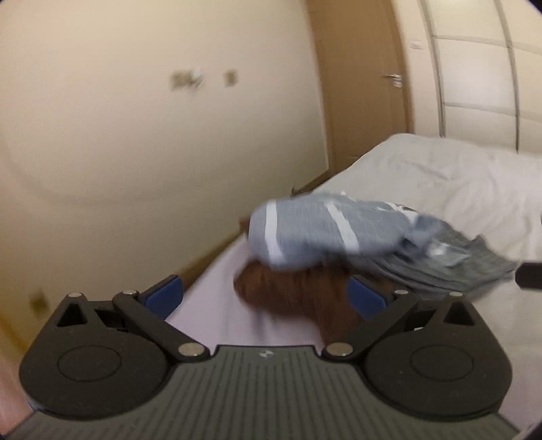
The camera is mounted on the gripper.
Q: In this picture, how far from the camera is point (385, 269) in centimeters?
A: 21.4cm
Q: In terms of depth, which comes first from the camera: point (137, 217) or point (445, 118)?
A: Point (137, 217)
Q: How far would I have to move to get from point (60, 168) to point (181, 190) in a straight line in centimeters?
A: 60.6cm
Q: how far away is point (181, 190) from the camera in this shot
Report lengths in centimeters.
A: 118.8cm
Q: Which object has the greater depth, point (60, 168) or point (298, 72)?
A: Point (298, 72)
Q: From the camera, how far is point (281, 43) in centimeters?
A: 156.2cm
